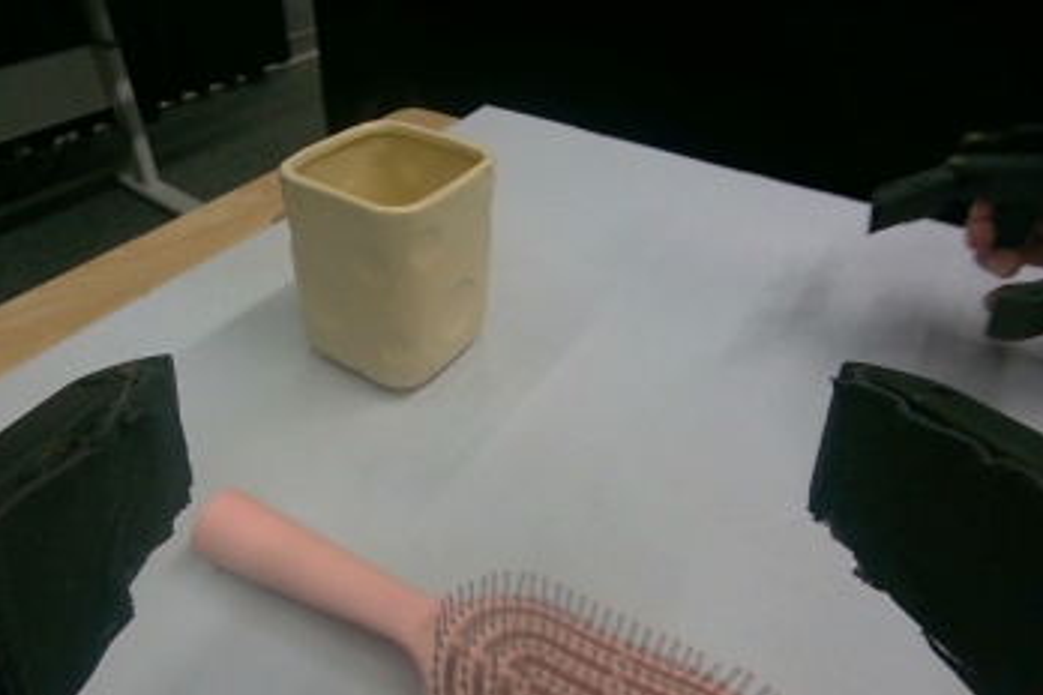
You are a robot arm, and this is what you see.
From where the camera stands, is the brush or the cup closer? Answer: brush
I'm curious how wide the cup is. Use cm. Answer: 9.9
